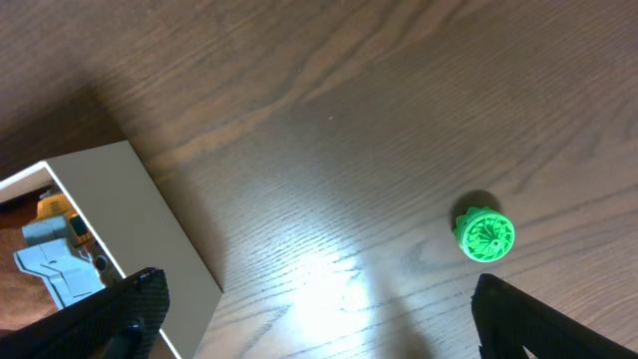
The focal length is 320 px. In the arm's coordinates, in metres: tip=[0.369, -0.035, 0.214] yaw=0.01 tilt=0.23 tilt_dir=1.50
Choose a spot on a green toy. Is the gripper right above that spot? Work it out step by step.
Green toy: at (483, 232)
Where the gripper would land: (313, 168)
Gap right in the image ≈ 0.164 m
Gap up in the image ≈ -0.059 m
Image right, in the arm's axes = (cos(yaw), sin(yaw)) = (cos(0.01), sin(0.01)) = (1.000, 0.010)
Image up, in the arm's axes = (-sin(yaw), cos(yaw)) = (-0.010, 1.000)
Move = gap right · image right + gap up · image up = 0.164 · (1.000, 0.010) + (-0.059) · (-0.010, 1.000) = (0.165, -0.057) m
New position = tip + move = (0.369, -0.035) + (0.165, -0.057) = (0.534, -0.092) m
Length of the move = √(0.165² + (-0.057)²) = 0.175 m
Lined up (within 0.02 m)? 0.175 ≥ 0.02, so no
